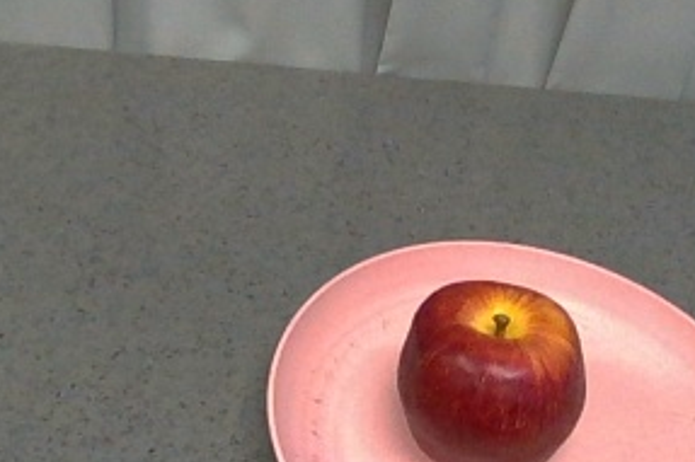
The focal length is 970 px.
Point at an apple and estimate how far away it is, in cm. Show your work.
Position in the image: (490, 366)
Edges: (398, 383), (584, 383)
Size in pixels = 584 − 398 = 186 px
Actual size ≈ 7.4 cm
Distance = focal length × actual size / size in pixels = 970 × 7.4 / 186 = 38.6 cm
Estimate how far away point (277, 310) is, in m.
0.508
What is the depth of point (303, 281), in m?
0.528
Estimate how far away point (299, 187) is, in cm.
60.5
